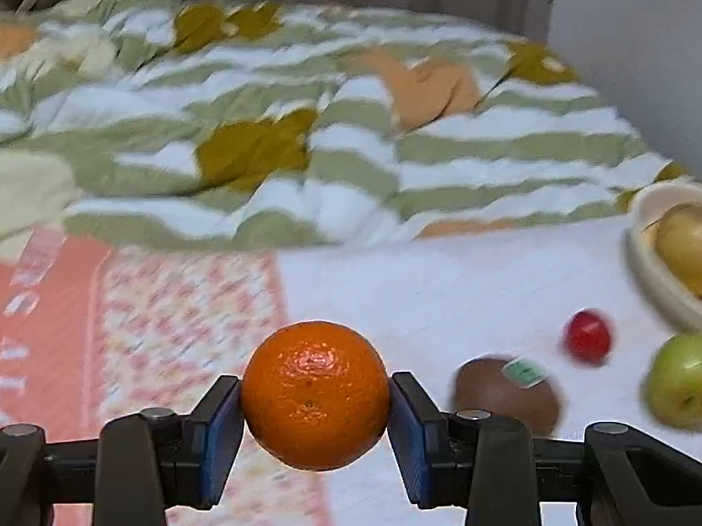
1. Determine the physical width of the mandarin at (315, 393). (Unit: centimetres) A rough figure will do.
3 cm
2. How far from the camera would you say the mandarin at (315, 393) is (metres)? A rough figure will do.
0.13 m
